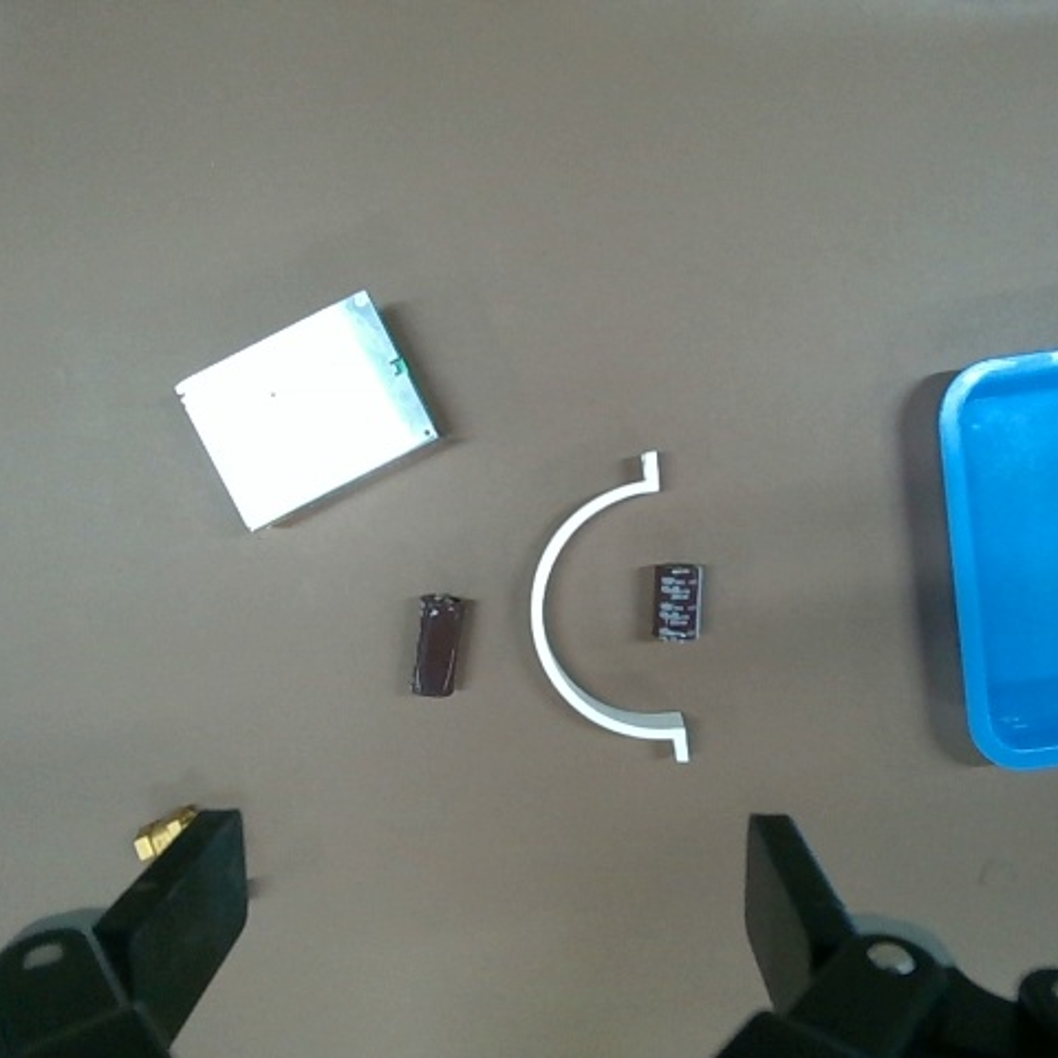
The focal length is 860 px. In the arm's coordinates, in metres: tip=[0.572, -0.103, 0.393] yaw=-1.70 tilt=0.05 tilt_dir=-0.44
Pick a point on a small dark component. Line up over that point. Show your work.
Small dark component: at (441, 611)
Going straight down, the gripper lands at: (527, 606)
Error right in the picture ≈ -0.054 m
Error up in the picture ≈ 0.001 m
Picture right, in the arm's axes = (cos(yaw), sin(yaw)) = (cos(-1.70), sin(-1.70)) = (-0.129, -0.992)
Picture up, in the arm's axes = (-sin(yaw), cos(yaw)) = (0.992, -0.129)
Move = error right × picture right + error up × picture up = -0.054 × (-0.129, -0.992) + 0.001 × (0.992, -0.129) = (0.008, 0.053) m
New position = tip + move = (0.572, -0.103) + (0.008, 0.053) = (0.580, -0.050) m
Distance to move = √(0.008² + 0.053²) = 0.054 m
Lined up already (within 0.02 m)? 0.054 ≥ 0.02, so no
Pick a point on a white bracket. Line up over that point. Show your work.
White bracket: at (642, 726)
Going straight down, the gripper lands at: (527, 606)
Error right in the picture ≈ 0.071 m
Error up in the picture ≈ -0.076 m
Picture right, in the arm's axes = (cos(yaw), sin(yaw)) = (cos(-1.70), sin(-1.70)) = (-0.129, -0.992)
Picture up, in the arm's axes = (-sin(yaw), cos(yaw)) = (0.992, -0.129)
Move = error right × picture right + error up × picture up = 0.071 × (-0.129, -0.992) + (-0.076) × (0.992, -0.129) = (-0.085, -0.061) m
New position = tip + move = (0.572, -0.103) + (-0.085, -0.061) = (0.487, -0.164) m
Distance to move = √((-0.085)² + (-0.061)²) = 0.105 m
Lined up already (within 0.02 m)? 0.105 ≥ 0.02, so no
